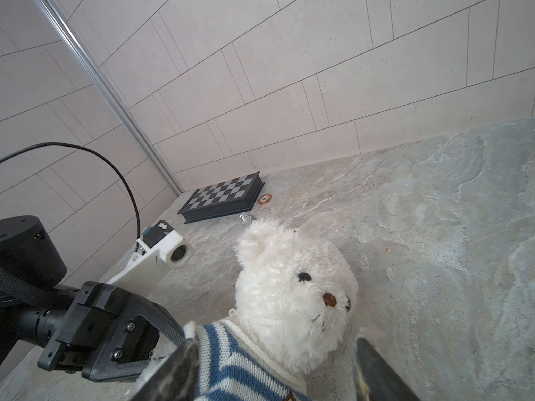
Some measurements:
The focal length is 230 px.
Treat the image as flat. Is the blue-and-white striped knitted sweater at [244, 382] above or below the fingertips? below
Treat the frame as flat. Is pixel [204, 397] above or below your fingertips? below
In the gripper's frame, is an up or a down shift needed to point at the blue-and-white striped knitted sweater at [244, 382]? down
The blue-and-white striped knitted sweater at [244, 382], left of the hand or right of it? left
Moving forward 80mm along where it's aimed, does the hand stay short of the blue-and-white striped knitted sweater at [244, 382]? no
